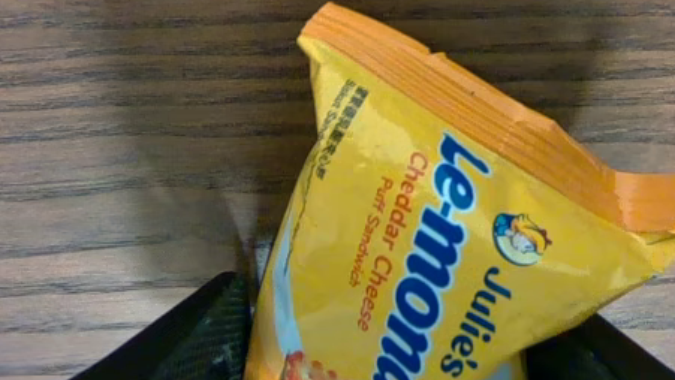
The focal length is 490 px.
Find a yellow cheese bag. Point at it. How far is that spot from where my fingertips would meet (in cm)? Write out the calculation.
Where the fingertips would meet: at (375, 300), depth: about 9.5 cm
Yellow cheese bag: at (469, 234), depth: about 6.3 cm
Forward = object depth - fingertip depth = 6.3 - 9.5 = -3.2 cm
Right of the fingertips: about 1.2 cm
Down from the fingertips: about -2.0 cm
Distance = sqrt(forward^2 + right^2 + down^2) = sqrt((-3.2)^2 + 1.2^2 + (-2.0)^2) = 4.0 cm
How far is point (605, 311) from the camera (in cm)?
10.8
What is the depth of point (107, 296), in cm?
10.0
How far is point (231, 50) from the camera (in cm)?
8.5
